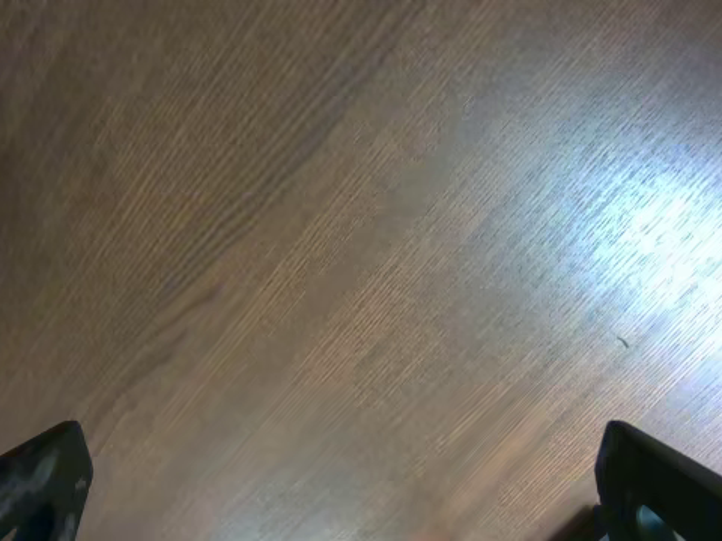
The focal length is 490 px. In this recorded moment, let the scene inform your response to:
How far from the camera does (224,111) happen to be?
25.7cm

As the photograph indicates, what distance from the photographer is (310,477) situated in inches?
13.24

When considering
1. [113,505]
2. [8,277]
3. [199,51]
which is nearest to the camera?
[199,51]

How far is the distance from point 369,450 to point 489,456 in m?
0.09

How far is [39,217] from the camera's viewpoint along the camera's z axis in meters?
0.27

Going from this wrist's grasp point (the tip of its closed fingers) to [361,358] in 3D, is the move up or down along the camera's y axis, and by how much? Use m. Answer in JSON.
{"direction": "down", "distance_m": 0.021}

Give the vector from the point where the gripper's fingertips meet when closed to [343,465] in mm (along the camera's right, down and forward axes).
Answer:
(-9, 99, 240)

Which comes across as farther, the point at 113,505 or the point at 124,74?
the point at 113,505

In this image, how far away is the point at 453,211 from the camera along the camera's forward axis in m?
0.28

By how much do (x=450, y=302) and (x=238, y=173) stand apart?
0.483 ft

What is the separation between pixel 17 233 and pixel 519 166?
0.942 feet

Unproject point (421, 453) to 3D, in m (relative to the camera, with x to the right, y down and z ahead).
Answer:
(0.042, 0.126, 0.337)

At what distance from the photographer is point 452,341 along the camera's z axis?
311 mm

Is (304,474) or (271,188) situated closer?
(271,188)

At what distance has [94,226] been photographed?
0.888 feet

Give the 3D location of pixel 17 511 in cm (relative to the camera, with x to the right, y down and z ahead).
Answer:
(-5.0, 3.5, 7.0)

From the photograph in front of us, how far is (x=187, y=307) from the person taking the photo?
0.953ft

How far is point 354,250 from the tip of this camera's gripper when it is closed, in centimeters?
19.8

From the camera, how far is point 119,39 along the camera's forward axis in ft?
0.80

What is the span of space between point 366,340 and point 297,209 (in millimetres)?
92

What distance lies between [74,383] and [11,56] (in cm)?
19.0

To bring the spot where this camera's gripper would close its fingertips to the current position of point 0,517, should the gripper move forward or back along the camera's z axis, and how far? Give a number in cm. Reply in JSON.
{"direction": "back", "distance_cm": 2.8}

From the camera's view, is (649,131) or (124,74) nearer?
(124,74)

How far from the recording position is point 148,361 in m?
0.30

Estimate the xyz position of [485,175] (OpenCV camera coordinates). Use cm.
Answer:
(7.0, -5.4, 27.9)

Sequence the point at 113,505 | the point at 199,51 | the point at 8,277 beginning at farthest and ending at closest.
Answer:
the point at 113,505, the point at 8,277, the point at 199,51

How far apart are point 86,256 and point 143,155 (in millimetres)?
69
